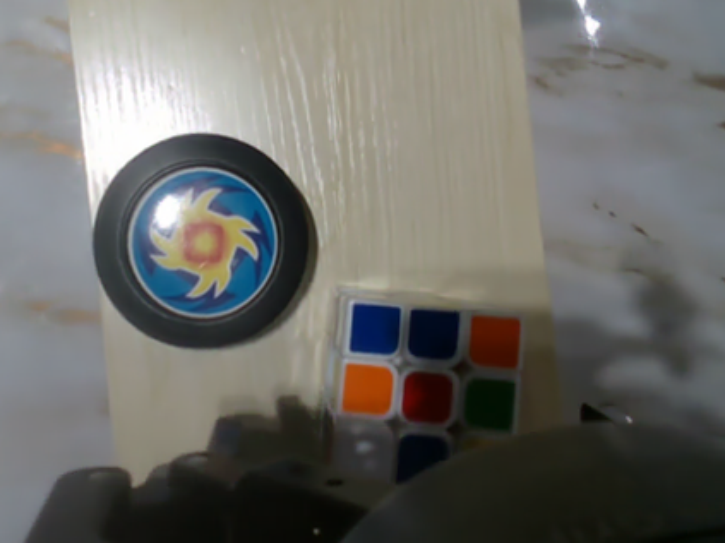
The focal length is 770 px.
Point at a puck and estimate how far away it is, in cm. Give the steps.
Location: (203, 223)
Edges: (125, 165), (278, 318)
Apparent span = √((278 - 125)² + (318 - 165)²) = 216 px
Physical span ≈ 7.3 cm
Depth = focal length × physical span / apparent span = 770 × 7.3 / 216 = 26.0 cm
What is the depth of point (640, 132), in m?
0.432
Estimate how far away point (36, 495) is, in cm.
41.7
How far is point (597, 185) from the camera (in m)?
0.431
